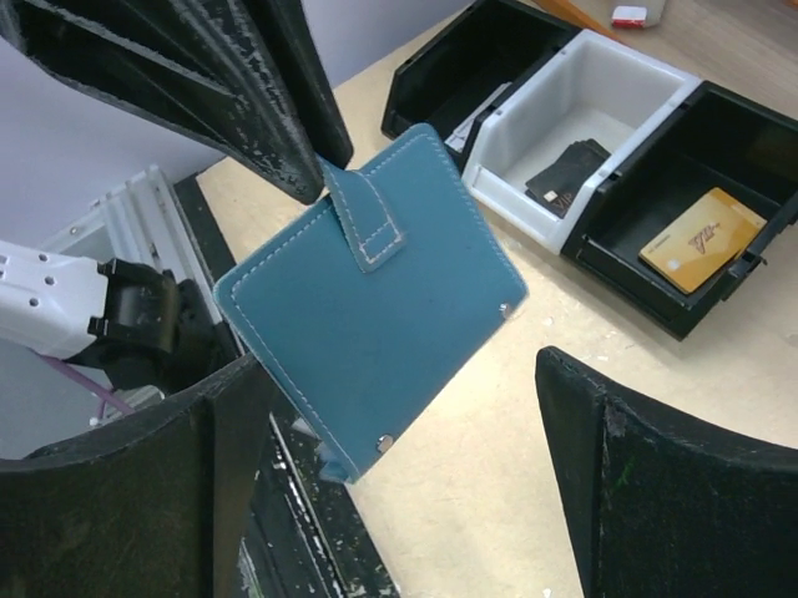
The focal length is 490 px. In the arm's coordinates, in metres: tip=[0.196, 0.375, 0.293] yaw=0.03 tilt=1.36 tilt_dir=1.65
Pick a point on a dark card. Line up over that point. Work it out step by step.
Dark card: at (555, 186)
Going straight down, the gripper lands at: (417, 377)
Error right in the image ≈ 0.089 m
Error up in the image ≈ 0.264 m
Image right, in the arm's axes = (cos(yaw), sin(yaw)) = (cos(0.03), sin(0.03)) = (1.000, 0.030)
Image up, in the arm's axes = (-sin(yaw), cos(yaw)) = (-0.030, 1.000)
Move = error right * image right + error up * image up = 0.089 * (1.000, 0.030) + 0.264 * (-0.030, 1.000) = (0.081, 0.267) m
New position = tip + move = (0.196, 0.375) + (0.081, 0.267) = (0.277, 0.642) m
Distance to move = sqrt(0.081^2 + 0.267^2) = 0.279 m
Lined up already (within 0.02 m)? 0.279 >= 0.02, so no
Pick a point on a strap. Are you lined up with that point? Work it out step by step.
Strap: at (375, 239)
Going straight down, the gripper lands at: (417, 377)
Error right in the image ≈ -0.006 m
Error up in the image ≈ 0.035 m
Image right, in the arm's axes = (cos(yaw), sin(yaw)) = (cos(0.03), sin(0.03)) = (1.000, 0.030)
Image up, in the arm's axes = (-sin(yaw), cos(yaw)) = (-0.030, 1.000)
Move = error right * image right + error up * image up = -0.006 * (1.000, 0.030) + 0.035 * (-0.030, 1.000) = (-0.007, 0.035) m
New position = tip + move = (0.196, 0.375) + (-0.007, 0.035) = (0.189, 0.410) m
Distance to move = sqrt((-0.007)^2 + 0.035^2) = 0.036 m
Lined up (within 0.02 m)? 0.036 >= 0.02, so no
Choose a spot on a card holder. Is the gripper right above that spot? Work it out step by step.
Card holder: at (364, 305)
Going straight down, the gripper lands at: (417, 377)
Error right in the image ≈ -0.011 m
Error up in the image ≈ 0.016 m
Image right, in the arm's axes = (cos(yaw), sin(yaw)) = (cos(0.03), sin(0.03)) = (1.000, 0.030)
Image up, in the arm's axes = (-sin(yaw), cos(yaw)) = (-0.030, 1.000)
Move = error right * image right + error up * image up = -0.011 * (1.000, 0.030) + 0.016 * (-0.030, 1.000) = (-0.011, 0.016) m
New position = tip + move = (0.196, 0.375) + (-0.011, 0.016) = (0.185, 0.391) m
Distance to move = sqrt((-0.011)^2 + 0.016^2) = 0.019 m
Lined up (within 0.02 m)? 0.019 < 0.02, so yes
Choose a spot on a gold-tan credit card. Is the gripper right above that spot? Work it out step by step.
Gold-tan credit card: at (716, 229)
Going straight down, the gripper lands at: (417, 377)
Error right in the image ≈ 0.215 m
Error up in the image ≈ 0.194 m
Image right, in the arm's axes = (cos(yaw), sin(yaw)) = (cos(0.03), sin(0.03)) = (1.000, 0.030)
Image up, in the arm's axes = (-sin(yaw), cos(yaw)) = (-0.030, 1.000)
Move = error right * image right + error up * image up = 0.215 * (1.000, 0.030) + 0.194 * (-0.030, 1.000) = (0.209, 0.200) m
New position = tip + move = (0.196, 0.375) + (0.209, 0.200) = (0.405, 0.575) m
Distance to move = sqrt(0.209^2 + 0.200^2) = 0.289 m
Lined up (within 0.02 m)? 0.289 >= 0.02, so no
